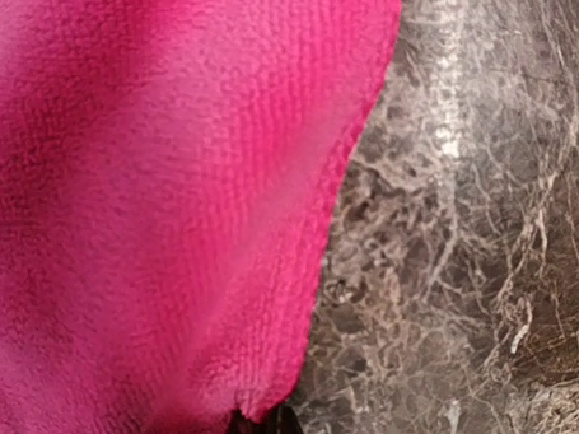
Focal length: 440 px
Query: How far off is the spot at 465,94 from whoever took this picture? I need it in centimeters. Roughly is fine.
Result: Maybe 7 cm.
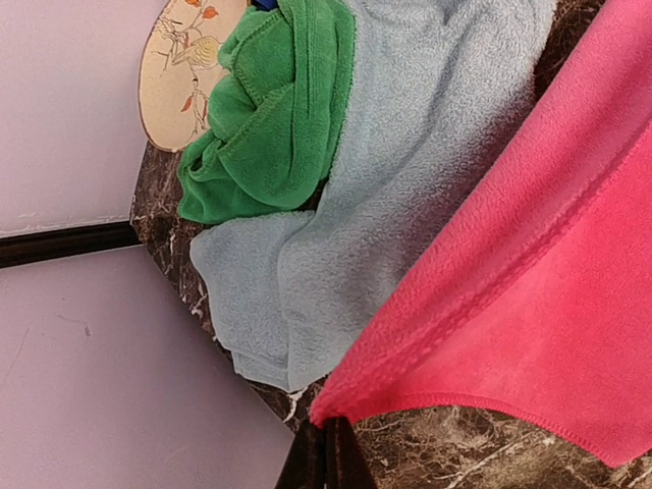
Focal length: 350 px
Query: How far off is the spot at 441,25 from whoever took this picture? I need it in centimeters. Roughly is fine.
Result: Maybe 17 cm.
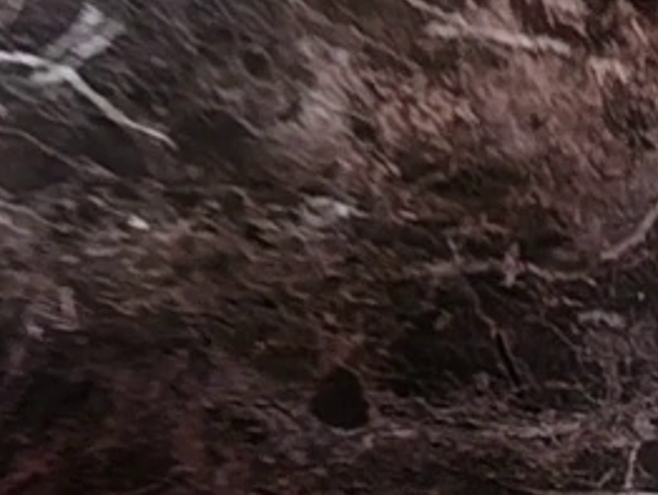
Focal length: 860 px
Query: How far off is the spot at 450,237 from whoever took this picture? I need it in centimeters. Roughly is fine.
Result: Maybe 25 cm.
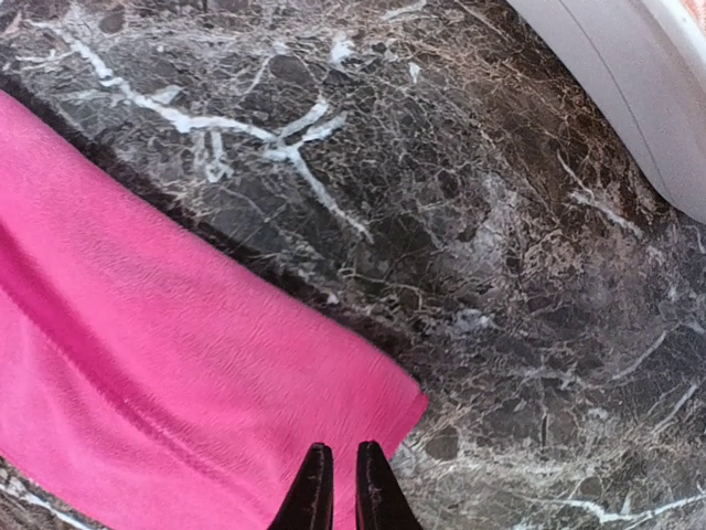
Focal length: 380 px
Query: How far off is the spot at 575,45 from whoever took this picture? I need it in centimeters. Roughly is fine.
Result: Maybe 11 cm.
